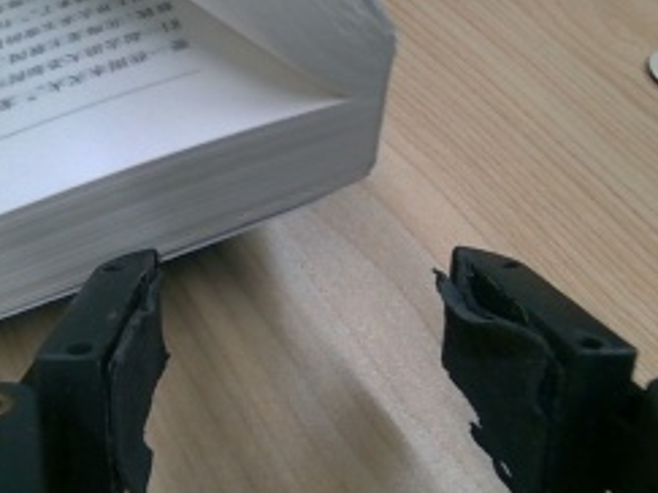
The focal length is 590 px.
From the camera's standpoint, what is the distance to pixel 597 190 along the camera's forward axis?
166mm

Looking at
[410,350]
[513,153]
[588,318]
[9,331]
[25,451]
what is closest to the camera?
[25,451]

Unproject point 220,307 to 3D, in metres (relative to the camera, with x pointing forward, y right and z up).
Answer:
(0.127, -0.024, -0.013)

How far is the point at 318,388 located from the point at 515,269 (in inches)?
1.96

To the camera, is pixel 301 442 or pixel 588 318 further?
pixel 301 442

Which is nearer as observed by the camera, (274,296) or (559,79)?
(274,296)

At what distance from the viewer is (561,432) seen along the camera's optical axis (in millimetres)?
73

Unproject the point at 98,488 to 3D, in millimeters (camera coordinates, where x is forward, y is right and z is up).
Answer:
(65, -27, -28)

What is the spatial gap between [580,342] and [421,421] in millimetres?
56

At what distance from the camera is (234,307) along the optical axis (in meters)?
0.127

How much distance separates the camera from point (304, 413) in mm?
118

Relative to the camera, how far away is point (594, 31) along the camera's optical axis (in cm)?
20.4

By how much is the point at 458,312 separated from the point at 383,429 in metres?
0.041

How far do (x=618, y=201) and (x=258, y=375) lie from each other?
107 millimetres

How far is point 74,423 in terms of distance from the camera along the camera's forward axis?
0.063 metres

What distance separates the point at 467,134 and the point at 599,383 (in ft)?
0.353

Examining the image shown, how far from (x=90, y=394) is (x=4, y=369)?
5.9 cm

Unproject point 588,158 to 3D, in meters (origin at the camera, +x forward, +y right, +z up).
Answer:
(0.172, 0.070, 0.024)

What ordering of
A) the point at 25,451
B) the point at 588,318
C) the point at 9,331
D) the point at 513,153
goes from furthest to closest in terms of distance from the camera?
the point at 513,153
the point at 9,331
the point at 588,318
the point at 25,451

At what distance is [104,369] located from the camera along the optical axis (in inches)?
2.50

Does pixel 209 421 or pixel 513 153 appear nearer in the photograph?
pixel 209 421

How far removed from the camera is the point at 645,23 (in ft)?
0.692

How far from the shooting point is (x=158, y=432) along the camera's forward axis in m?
0.110
